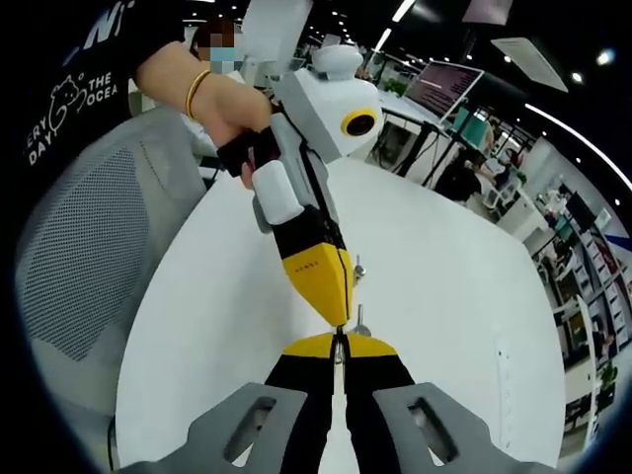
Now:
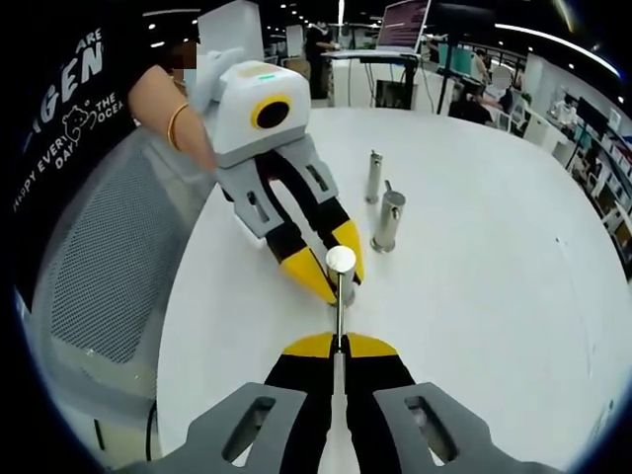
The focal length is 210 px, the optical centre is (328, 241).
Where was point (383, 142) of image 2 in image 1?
[371, 216]
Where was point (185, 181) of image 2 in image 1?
[168, 194]
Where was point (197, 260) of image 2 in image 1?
[161, 297]
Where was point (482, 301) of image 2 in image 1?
hidden
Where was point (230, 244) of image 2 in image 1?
[197, 293]
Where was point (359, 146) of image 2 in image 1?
[347, 215]
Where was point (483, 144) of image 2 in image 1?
[465, 236]
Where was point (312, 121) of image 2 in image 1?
hidden
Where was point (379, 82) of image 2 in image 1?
[389, 122]
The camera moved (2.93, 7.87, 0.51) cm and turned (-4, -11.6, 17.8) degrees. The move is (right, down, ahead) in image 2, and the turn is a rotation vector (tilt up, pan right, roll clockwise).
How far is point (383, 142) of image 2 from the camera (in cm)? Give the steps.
Same point in image 1: (371, 216)
Lens distortion: too large to triangulate
Depth by eye: about 35.3 cm
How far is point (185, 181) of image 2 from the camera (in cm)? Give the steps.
Same point in image 1: (168, 194)
Lens distortion: too large to triangulate
Depth by eye: about 26.6 cm
